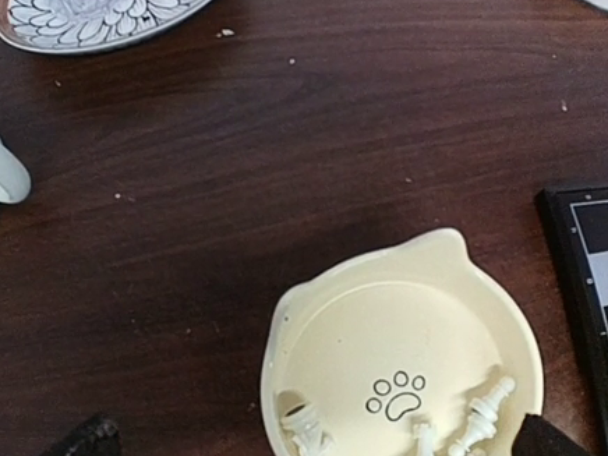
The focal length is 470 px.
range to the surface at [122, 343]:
22.7 cm
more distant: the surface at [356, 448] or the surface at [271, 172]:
the surface at [271, 172]
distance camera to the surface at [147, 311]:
23.5 cm
